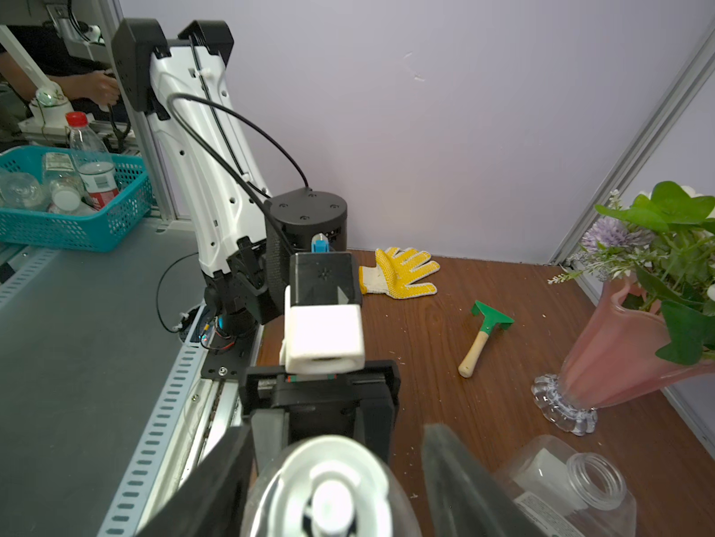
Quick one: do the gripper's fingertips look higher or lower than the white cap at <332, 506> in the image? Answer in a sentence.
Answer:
The gripper's fingertips are higher in the image.
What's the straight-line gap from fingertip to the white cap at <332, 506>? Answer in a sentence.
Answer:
The white cap at <332, 506> is 2.6 cm away.
